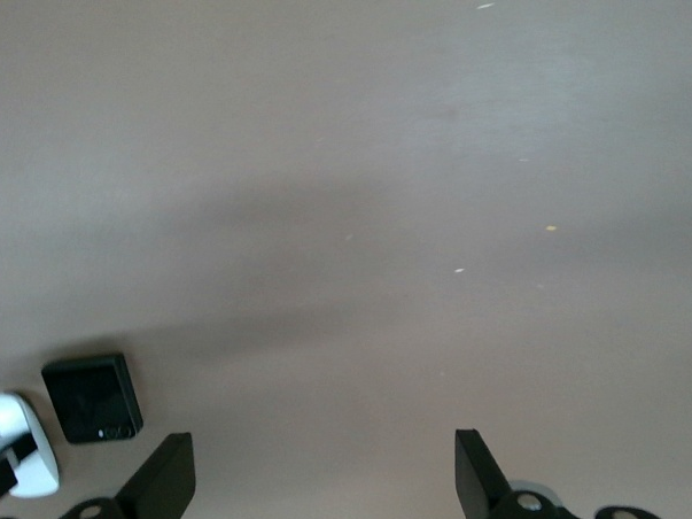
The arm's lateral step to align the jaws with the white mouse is 31.6 centimeters left.
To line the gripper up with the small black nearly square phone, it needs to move 23.3 centimeters left.
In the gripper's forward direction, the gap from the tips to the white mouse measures 25.0 centimeters.
